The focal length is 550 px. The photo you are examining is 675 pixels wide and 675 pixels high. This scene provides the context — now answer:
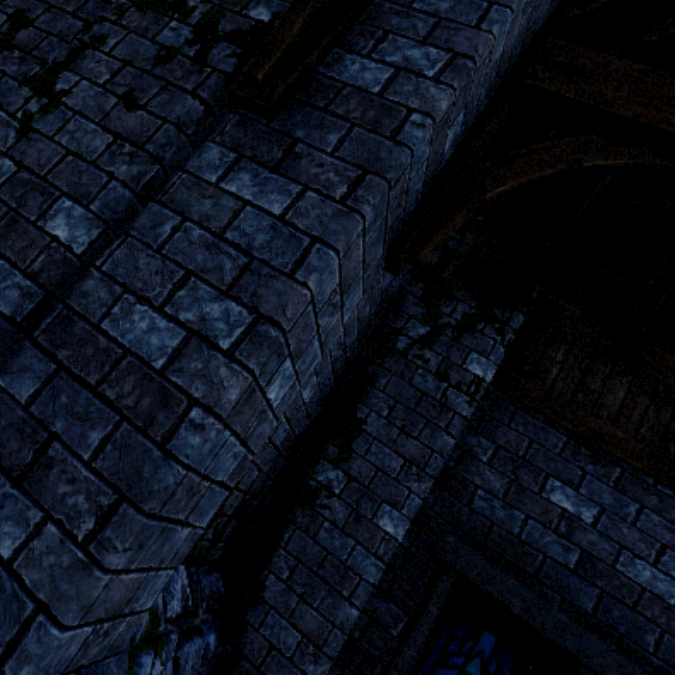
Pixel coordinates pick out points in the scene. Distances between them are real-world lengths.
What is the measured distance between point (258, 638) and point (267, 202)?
3.53 meters

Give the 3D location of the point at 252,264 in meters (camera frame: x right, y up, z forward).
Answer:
(-0.33, 0.29, 2.04)

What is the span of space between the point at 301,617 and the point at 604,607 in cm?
223

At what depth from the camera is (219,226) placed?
2105 mm

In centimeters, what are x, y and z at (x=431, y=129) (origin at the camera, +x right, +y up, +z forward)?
(39, 89, 229)

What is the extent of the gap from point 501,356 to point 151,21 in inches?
153

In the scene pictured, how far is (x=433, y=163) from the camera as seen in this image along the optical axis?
8.66ft

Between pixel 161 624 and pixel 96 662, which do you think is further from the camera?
pixel 161 624

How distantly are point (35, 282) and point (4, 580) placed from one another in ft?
3.43

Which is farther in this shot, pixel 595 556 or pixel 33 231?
pixel 595 556

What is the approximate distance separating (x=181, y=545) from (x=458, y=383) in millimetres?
3173

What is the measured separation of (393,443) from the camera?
15.8 ft

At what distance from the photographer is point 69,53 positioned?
2.49 meters

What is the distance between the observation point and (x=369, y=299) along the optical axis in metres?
4.47

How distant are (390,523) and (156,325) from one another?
3.19 m

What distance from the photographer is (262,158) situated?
2.22m

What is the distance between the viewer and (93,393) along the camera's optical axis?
1885mm

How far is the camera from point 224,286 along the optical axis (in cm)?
202

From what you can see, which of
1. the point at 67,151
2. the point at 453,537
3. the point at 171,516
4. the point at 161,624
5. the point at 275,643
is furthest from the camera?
the point at 453,537

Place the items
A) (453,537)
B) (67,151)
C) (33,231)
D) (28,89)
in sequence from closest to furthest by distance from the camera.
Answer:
(33,231), (67,151), (28,89), (453,537)

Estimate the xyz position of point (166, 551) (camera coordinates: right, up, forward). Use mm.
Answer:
(-661, -797, 2144)

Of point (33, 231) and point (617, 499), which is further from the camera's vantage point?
point (617, 499)

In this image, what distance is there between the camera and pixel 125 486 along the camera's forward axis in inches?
70.1
